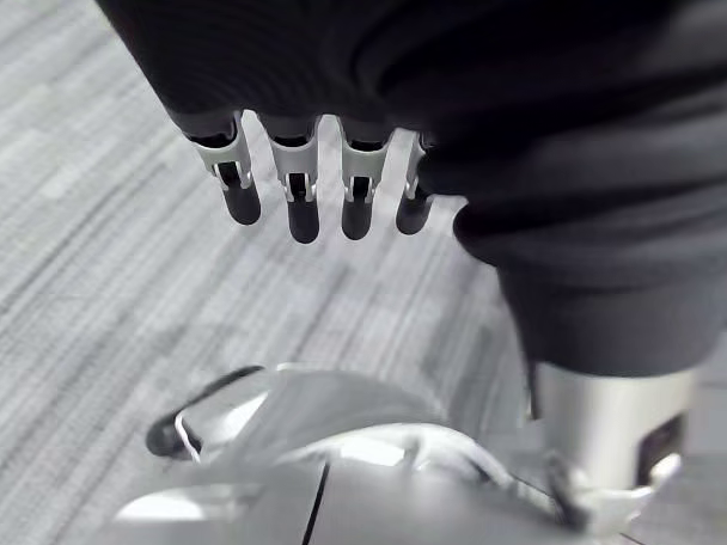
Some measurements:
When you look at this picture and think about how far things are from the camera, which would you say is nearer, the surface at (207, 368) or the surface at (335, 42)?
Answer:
I'd say the surface at (335, 42).
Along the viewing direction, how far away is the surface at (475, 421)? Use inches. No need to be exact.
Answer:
About 24 in.
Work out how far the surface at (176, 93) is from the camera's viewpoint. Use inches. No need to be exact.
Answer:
It's roughly 3 in from the lens.
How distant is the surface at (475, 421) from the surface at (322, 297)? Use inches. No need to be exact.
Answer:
I'd say 13 in.
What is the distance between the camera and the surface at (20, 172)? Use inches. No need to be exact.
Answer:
It's roughly 25 in from the lens.
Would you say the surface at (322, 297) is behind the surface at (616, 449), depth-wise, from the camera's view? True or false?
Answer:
True
